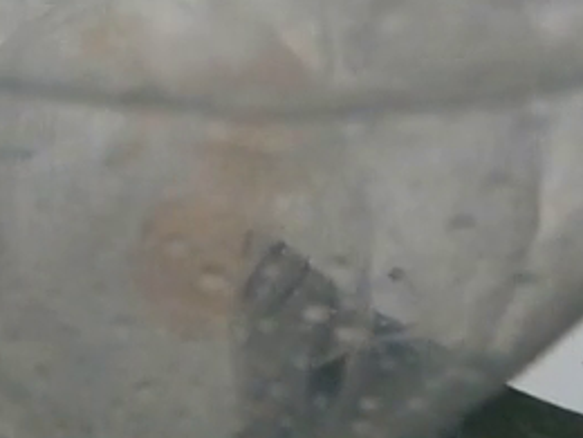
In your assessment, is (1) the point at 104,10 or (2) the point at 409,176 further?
(2) the point at 409,176

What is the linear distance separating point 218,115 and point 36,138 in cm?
4.5

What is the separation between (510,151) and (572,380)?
2.30 inches

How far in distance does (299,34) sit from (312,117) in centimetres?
2.1

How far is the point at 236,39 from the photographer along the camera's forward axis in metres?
0.216

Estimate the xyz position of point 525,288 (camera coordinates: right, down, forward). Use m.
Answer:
(0.060, 0.018, 0.247)

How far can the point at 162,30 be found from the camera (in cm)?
21.1

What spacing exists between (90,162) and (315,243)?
60 millimetres

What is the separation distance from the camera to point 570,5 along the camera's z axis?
220 millimetres

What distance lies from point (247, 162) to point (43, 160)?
2.00 inches

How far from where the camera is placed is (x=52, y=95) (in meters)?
0.208

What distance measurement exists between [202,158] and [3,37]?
0.189ft

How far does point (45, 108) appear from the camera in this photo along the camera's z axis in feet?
0.683

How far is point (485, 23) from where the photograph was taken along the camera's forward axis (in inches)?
8.74

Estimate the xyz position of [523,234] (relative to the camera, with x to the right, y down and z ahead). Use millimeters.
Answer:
(59, 3, 244)

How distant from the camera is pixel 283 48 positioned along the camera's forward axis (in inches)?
8.64

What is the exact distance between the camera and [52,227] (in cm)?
20.7

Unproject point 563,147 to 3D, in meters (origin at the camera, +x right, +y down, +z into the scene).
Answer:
(0.069, -0.019, 0.241)

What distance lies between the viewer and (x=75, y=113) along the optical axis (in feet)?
0.688
